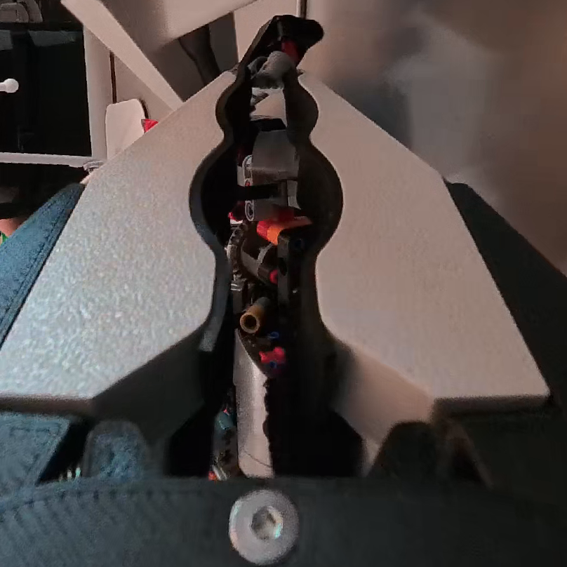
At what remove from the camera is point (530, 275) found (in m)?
0.081

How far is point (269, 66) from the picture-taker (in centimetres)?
12.8

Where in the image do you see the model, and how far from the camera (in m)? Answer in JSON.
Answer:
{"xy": [266, 196], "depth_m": 0.176}

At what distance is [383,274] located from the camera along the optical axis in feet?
0.265

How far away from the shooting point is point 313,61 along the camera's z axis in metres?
0.201

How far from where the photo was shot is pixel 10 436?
65 mm

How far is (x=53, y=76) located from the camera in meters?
1.214

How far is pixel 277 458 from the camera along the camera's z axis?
19.7 cm

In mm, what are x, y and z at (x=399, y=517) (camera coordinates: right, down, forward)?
(10, 19, 57)

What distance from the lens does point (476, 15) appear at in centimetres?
13.1

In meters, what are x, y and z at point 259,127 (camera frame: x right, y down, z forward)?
(-0.007, -0.049, 0.166)
